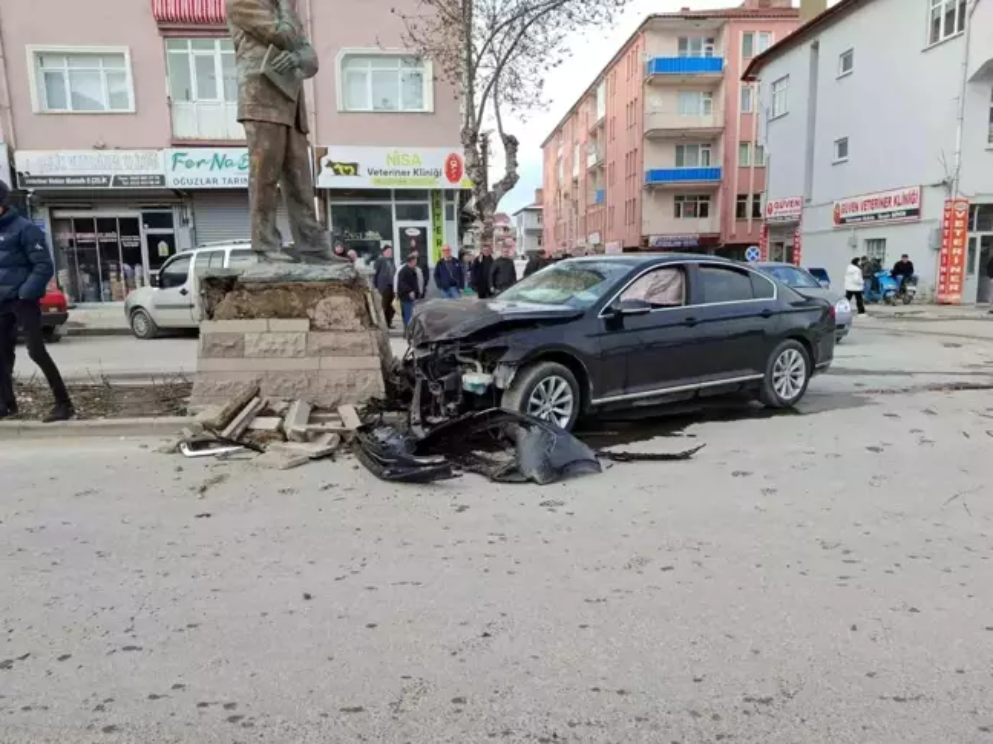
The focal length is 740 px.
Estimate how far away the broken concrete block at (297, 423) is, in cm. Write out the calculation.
Edge pixels: (300, 399), (294, 441)
Actual size ~ 35.6 cm
Apparent size = sqrt((300 - 294)**2 + (441 - 399)**2) = 42 px
Depth = focal length * actual size / apparent size = 740 * 35.6 / 42 = 627.2 cm
